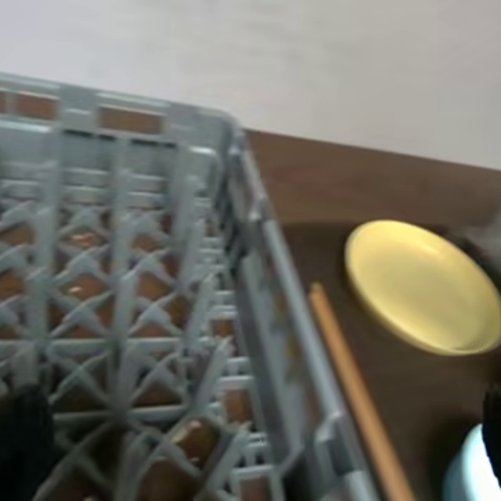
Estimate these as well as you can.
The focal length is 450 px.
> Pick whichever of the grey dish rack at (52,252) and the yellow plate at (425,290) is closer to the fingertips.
grey dish rack
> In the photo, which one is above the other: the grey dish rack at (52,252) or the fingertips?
the grey dish rack at (52,252)
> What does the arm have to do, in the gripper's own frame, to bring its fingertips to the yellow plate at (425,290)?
7.1 inches to the right, then 7.5 inches down, then 14.4 inches forward
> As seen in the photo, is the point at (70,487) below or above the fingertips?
below
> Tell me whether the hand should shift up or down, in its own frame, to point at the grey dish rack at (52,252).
down
